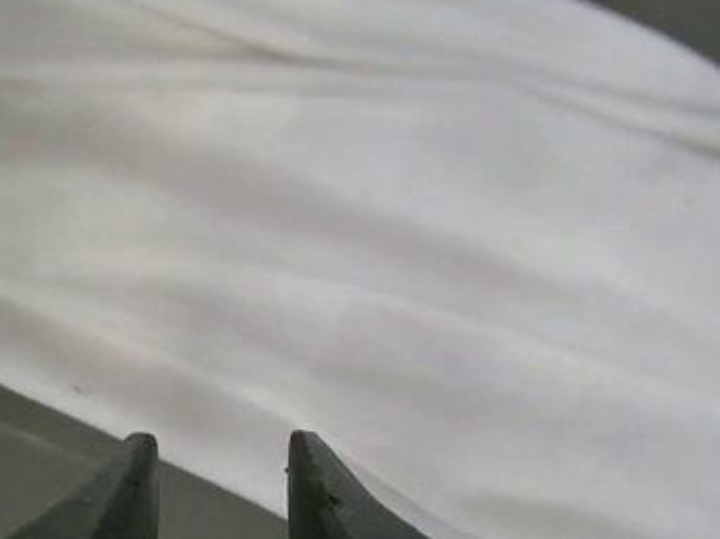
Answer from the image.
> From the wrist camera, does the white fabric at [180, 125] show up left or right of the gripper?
left
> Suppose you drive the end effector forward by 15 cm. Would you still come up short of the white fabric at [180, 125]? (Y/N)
N
